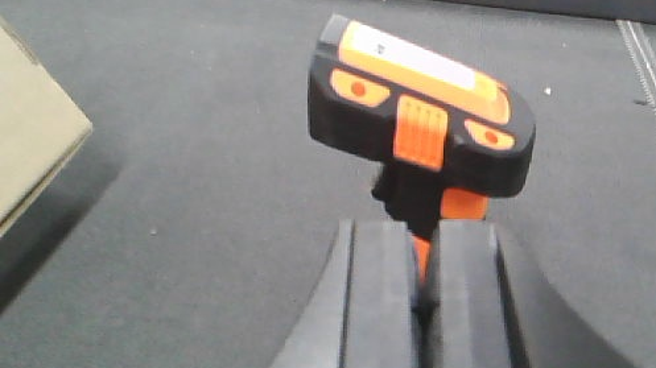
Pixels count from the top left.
How much left-right adjustment before the fingers are lined up with the small tan cardboard box at pixel (45, 127)? 22.1 centimeters left
If the hand keeps moving straight where it points, how far until the fingertips are level with the small tan cardboard box at pixel (45, 127)? 25.8 centimeters
